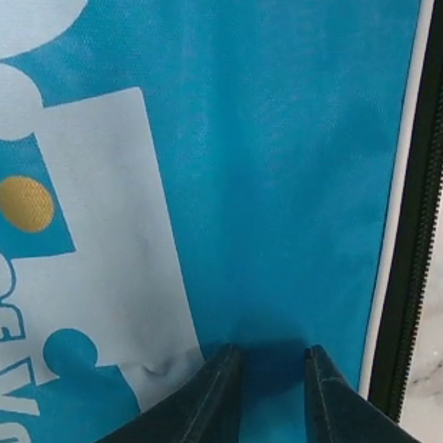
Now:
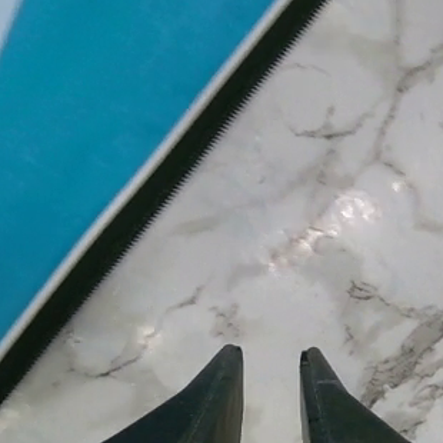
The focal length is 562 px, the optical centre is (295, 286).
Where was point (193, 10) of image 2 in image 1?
[384, 54]
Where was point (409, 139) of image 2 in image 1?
out of view
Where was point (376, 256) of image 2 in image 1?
out of view
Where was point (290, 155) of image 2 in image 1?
out of view
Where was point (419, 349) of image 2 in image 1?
out of view
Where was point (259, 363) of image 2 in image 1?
out of view
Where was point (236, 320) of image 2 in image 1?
out of view
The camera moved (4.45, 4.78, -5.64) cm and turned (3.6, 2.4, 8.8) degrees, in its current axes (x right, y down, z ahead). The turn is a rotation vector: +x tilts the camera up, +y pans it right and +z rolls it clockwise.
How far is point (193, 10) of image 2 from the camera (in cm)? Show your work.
Same point in image 1: (384, 54)
Lens distortion: small
Without the rotation = (384, 54) rotated by (-3.6, -2.4, -8.8) degrees = (326, 86)
Shift in x = 326 − 193 = 133 px
Pixels from centre = 326 − 295 = 31 px
Depth = (focal length × move right − pixels from centre × move ahead) ÷ shift = (562 × 4.45 − 31 × (-5.64)) ÷ 133 = (2500.9 − (-174.84)) ÷ 133 = 2675.74 ÷ 133 = 20.1 cm
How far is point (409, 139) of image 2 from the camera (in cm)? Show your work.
Same point in image 1: out of view, so can't triangulate
Depth by eye ≈ 24.1 cm
